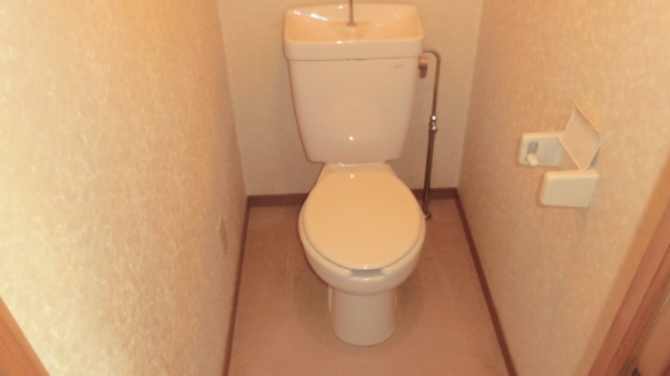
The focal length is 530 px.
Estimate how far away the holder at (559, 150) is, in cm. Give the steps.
Edges: (574, 104), (574, 208)
Real size ≈ 20.8 cm
Apparent size = 208 - 104 = 104 px
Distance from the camera = focal length · real size / apparent size = 530 · 20.8 / 104 = 106.0 cm
